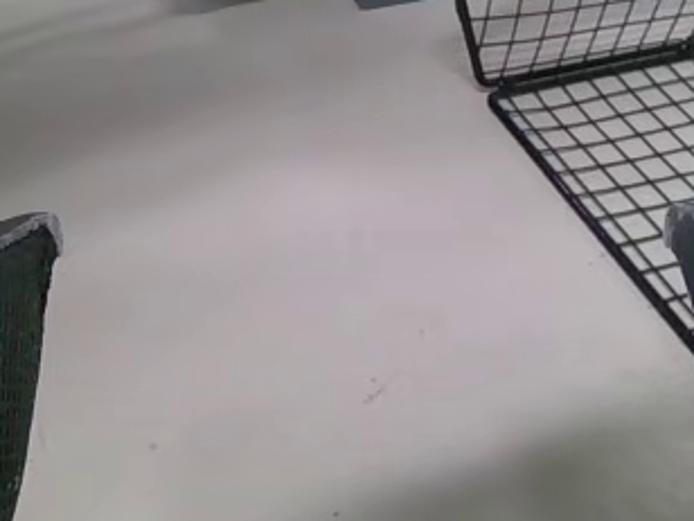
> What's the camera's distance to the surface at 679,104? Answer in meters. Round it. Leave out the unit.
0.35
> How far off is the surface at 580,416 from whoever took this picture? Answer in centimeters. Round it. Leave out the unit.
24
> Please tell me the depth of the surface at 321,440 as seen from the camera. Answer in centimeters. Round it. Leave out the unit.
23
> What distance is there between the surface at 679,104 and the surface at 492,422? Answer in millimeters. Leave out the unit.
181
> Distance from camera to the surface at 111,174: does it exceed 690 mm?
no
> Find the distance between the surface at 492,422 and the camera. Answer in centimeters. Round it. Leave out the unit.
24
